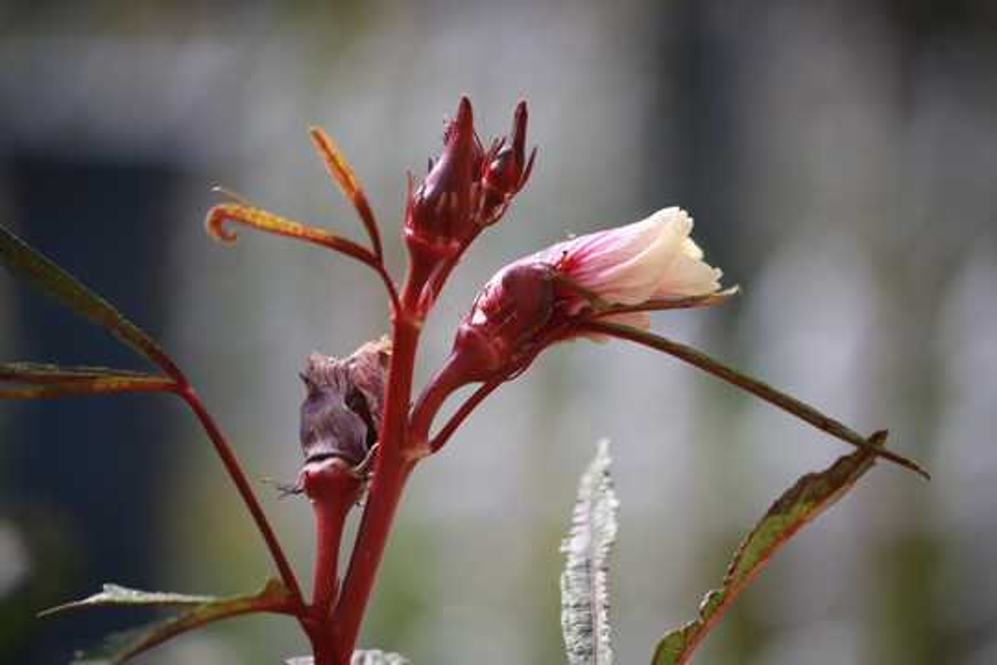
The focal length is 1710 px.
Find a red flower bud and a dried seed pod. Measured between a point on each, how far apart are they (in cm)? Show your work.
Red flower bud: pixel (578, 294), depth: about 37.1 cm
Dried seed pod: pixel (344, 407), depth: about 37.7 cm
Difference across the image: about 5.7 cm
Depth difference = 37.7 - 37.1 = 0.6 cm
Total distance = sqrt(difference across the image^2 + depth difference^2) = sqrt(5.7^2 + 0.6^2) = 5.7 cm
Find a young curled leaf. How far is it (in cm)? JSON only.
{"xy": [279, 229], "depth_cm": 35.6}
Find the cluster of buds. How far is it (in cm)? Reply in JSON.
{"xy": [460, 198], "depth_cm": 36.1}
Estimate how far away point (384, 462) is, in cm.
36.7
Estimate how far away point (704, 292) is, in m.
0.389
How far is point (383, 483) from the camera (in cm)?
36.6
